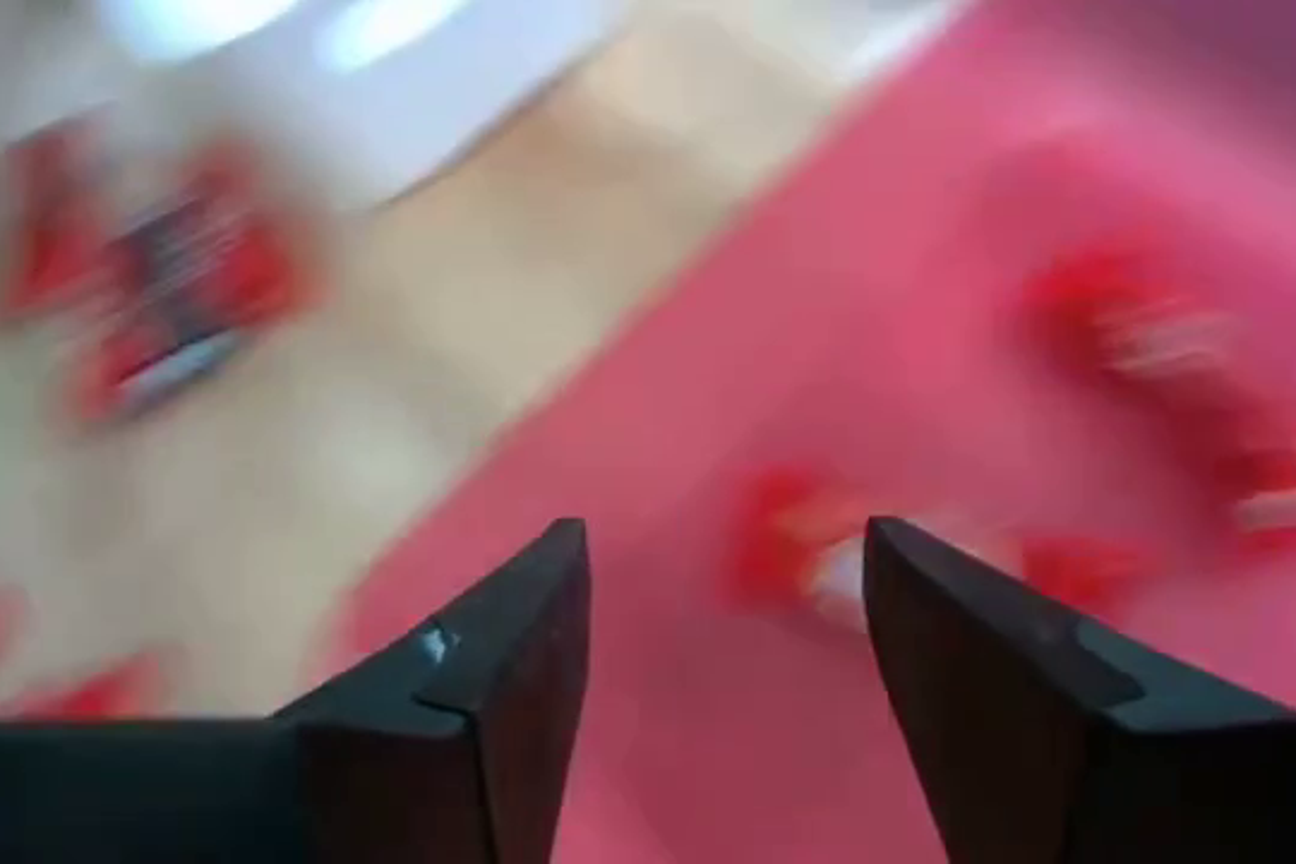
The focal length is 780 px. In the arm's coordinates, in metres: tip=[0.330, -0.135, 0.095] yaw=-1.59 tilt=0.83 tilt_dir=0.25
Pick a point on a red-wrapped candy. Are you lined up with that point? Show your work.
Red-wrapped candy: pixel (810, 541)
Going straight down, the gripper lands at: (825, 658)
Error right in the picture ≈ -0.001 m
Error up in the picture ≈ 0.028 m
Picture right, in the arm's axes = (cos(yaw), sin(yaw)) = (cos(-1.59), sin(-1.59)) = (-0.019, -1.000)
Picture up, in the arm's axes = (-sin(yaw), cos(yaw)) = (1.000, -0.019)
Move = error right × picture right + error up × picture up = -0.001 × (-0.019, -1.000) + 0.028 × (1.000, -0.019) = (0.028, 0.000) m
New position = tip + move = (0.330, -0.135) + (0.028, 0.000) = (0.358, -0.135) m
Distance to move = √(0.028² + 0.000²) = 0.028 m
Lined up (within 0.02 m)? 0.028 ≥ 0.02, so no
